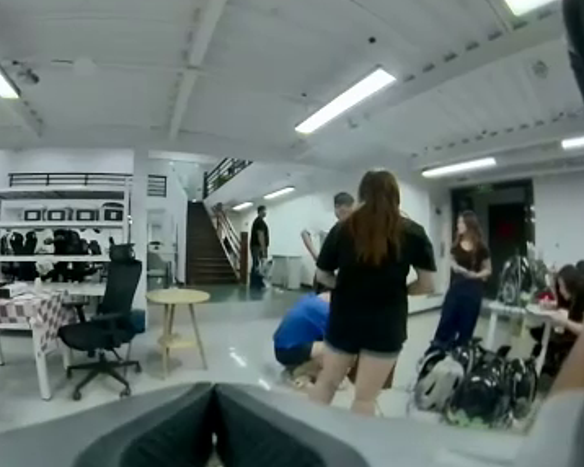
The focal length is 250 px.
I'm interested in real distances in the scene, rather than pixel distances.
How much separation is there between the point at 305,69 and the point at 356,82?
23.69 inches

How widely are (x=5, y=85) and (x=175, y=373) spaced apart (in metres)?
2.902

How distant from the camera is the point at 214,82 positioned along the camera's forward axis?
229.9 cm

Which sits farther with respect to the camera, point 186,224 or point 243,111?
point 186,224

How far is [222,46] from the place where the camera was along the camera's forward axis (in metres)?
1.819

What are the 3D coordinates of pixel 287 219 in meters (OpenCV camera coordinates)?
(-0.084, -0.312, 5.659)

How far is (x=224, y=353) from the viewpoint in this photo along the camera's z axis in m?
2.342

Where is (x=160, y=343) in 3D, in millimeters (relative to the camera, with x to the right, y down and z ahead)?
(-1097, 969, 1783)

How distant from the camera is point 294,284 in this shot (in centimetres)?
545.2

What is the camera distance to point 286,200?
5697 millimetres

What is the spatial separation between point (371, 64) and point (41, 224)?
151.21 inches

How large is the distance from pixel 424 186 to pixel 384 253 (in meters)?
4.578

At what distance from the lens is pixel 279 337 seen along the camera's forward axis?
2.034 meters

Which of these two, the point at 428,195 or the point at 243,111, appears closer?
the point at 243,111

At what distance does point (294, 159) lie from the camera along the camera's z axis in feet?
13.500

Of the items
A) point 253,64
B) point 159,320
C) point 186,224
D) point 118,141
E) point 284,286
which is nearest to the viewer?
point 253,64

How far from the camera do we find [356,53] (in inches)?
81.77

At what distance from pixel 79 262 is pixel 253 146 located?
3.444 metres

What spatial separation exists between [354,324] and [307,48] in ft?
7.180

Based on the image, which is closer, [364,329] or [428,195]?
[364,329]

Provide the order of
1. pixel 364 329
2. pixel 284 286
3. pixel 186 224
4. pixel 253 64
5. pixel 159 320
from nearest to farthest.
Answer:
pixel 364 329 → pixel 253 64 → pixel 159 320 → pixel 186 224 → pixel 284 286

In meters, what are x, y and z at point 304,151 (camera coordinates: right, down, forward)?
(0.223, -1.288, 3.939)

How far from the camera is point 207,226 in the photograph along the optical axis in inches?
199.56
